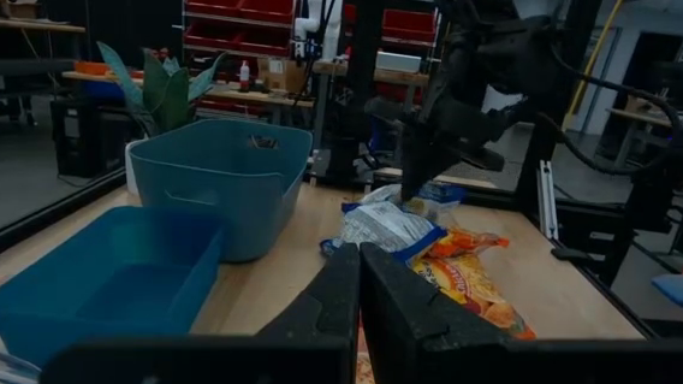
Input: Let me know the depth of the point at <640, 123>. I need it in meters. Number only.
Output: 4.18
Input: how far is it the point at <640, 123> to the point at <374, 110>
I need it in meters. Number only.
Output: 4.90
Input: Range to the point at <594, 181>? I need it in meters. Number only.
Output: 3.66
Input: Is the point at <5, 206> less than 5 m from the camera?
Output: yes
